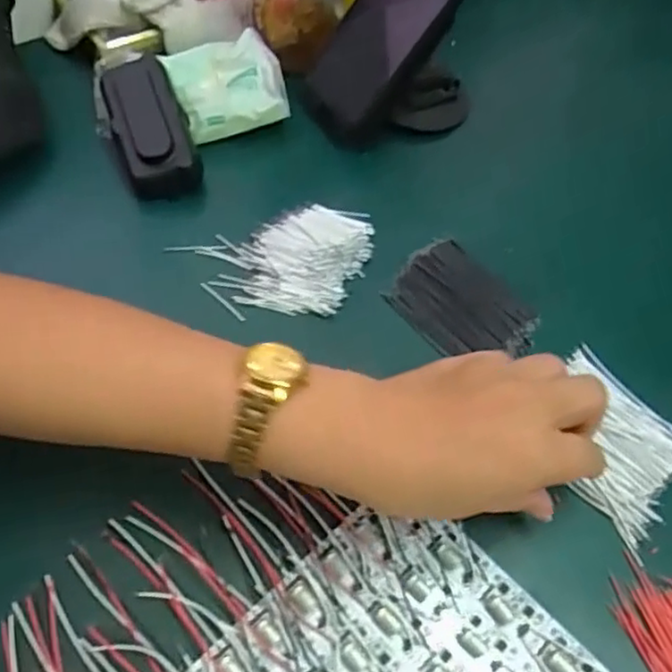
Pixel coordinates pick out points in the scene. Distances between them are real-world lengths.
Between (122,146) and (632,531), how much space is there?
0.404 m

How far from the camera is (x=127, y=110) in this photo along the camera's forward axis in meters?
0.466

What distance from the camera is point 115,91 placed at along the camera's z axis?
1.535 ft

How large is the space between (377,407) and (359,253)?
0.170 metres

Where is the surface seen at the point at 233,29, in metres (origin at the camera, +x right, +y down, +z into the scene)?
(-0.084, -0.253, 0.546)

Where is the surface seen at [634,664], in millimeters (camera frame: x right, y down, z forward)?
(143, 157, 317)

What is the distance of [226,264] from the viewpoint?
437mm

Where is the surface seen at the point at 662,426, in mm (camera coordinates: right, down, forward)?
(185, 51, 375)

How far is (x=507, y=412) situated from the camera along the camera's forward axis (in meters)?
0.287

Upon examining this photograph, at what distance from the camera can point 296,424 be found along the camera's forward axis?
27.7 cm

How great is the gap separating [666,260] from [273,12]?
561 millimetres

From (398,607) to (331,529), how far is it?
50 mm

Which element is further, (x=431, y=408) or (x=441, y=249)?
(x=441, y=249)

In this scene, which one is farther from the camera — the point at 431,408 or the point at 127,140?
the point at 127,140

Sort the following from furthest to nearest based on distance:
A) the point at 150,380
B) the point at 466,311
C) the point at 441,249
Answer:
the point at 441,249 > the point at 466,311 > the point at 150,380

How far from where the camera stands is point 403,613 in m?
0.320

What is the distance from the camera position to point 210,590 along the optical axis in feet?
1.056

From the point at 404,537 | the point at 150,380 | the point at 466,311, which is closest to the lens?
the point at 150,380

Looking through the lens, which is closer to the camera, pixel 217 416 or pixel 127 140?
pixel 217 416

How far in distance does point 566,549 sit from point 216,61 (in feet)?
1.423

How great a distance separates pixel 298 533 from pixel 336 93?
0.330 meters

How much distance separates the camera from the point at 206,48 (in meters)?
0.526

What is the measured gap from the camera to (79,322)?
11.60 inches
